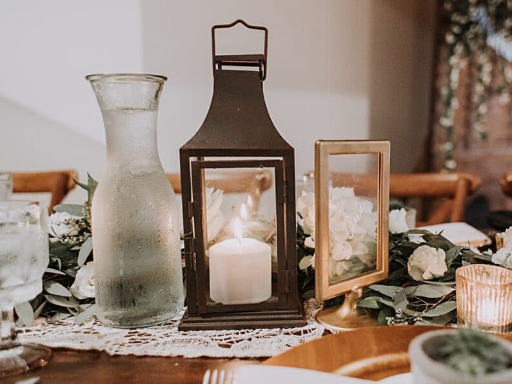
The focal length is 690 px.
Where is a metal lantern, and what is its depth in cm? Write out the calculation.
Position in the image: (240, 207)
Edges: (235, 22), (242, 326)
Apparent span = sqrt((242 - 235)**2 + (326 - 22)**2) = 304 px
Real span ~ 33.3 cm
Distance from the camera = focal length * real span / apparent span = 690 * 33.3 / 304 = 75.6 cm
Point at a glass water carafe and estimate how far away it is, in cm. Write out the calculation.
Position in the image: (134, 210)
Edges: (126, 73), (140, 326)
Apparent span = sqrt((140 - 126)**2 + (326 - 73)**2) = 253 px
Real span ~ 27.2 cm
Distance from the camera = focal length * real span / apparent span = 690 * 27.2 / 253 = 74.2 cm
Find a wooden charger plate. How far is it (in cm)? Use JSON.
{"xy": [395, 360], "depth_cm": 64.2}
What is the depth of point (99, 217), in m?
0.736
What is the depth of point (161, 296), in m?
0.760
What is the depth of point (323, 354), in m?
0.641
